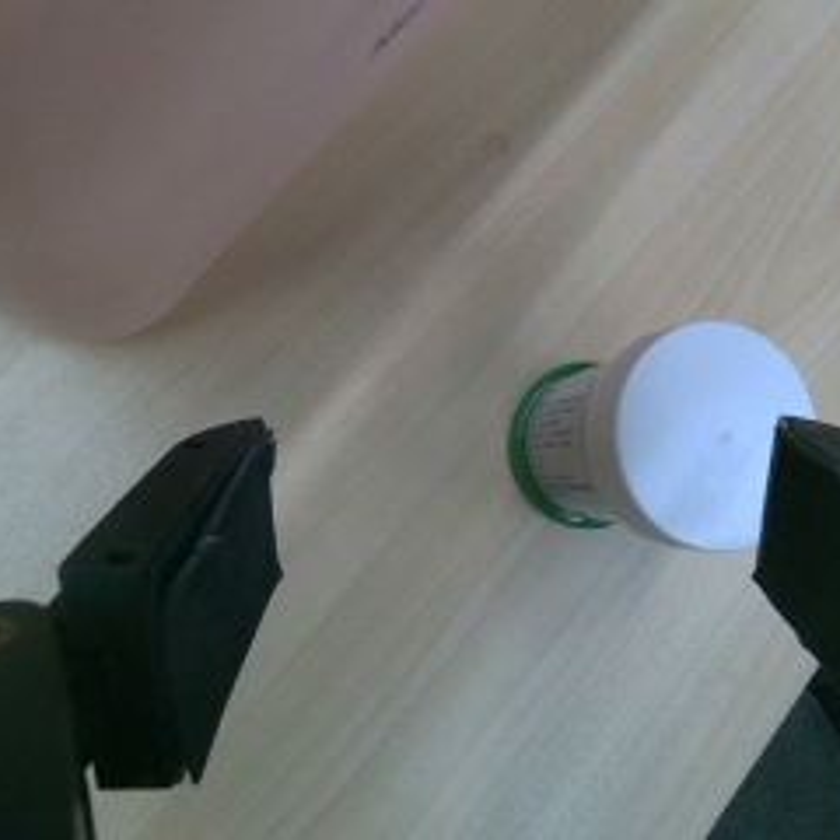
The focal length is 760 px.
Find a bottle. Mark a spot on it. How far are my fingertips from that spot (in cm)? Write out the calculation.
Where the fingertips would meet: at (509, 470), depth ≈ 11.4 cm
Bottle: at (673, 435), depth ≈ 12.9 cm
Ahead = object depth − fingertip depth = 12.9 − 11.4 = 1.5 cm
Right of the fingertips ≈ 2.9 cm
Down from the fingertips ≈ -0.5 cm
Distance = √(ahead² + right² + down²) = √(1.5² + 2.9² + (-0.5)²) = 3.3 cm
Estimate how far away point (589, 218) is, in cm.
18.9
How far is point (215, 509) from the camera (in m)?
0.08
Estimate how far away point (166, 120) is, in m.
0.09
